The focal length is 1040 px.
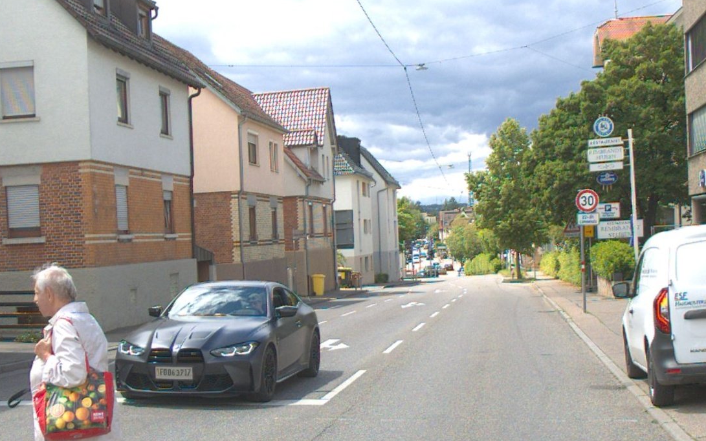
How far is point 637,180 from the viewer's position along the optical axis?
1719 inches

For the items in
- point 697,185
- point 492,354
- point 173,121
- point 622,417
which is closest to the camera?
point 622,417

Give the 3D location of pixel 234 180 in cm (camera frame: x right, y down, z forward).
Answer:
(-476, -154, 4189)

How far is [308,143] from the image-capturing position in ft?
186

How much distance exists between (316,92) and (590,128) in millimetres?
21054

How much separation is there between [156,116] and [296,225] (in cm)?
2358

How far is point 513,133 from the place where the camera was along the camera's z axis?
76512 mm

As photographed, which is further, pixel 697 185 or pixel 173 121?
pixel 697 185

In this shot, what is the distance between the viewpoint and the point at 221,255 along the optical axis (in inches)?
1653

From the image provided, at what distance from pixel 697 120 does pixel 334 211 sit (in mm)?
26942

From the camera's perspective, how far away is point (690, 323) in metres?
10.5

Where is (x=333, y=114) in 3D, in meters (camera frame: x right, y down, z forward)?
(-1.17, -6.07, 62.80)

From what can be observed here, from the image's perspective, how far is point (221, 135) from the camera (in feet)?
138

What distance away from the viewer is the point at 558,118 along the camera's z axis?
46.3 m

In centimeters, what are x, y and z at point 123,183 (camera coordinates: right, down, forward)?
(-642, -98, 2910)

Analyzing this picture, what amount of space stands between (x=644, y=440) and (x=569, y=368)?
6.25 meters

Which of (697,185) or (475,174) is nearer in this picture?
(697,185)

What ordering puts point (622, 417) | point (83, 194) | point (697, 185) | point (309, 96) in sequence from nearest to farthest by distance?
point (622, 417) < point (83, 194) < point (697, 185) < point (309, 96)

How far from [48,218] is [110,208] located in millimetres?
1706

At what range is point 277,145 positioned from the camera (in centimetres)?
4914

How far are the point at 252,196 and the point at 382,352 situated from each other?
84.0ft

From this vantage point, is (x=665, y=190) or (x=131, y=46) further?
(x=665, y=190)

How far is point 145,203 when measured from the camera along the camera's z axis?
3078 cm
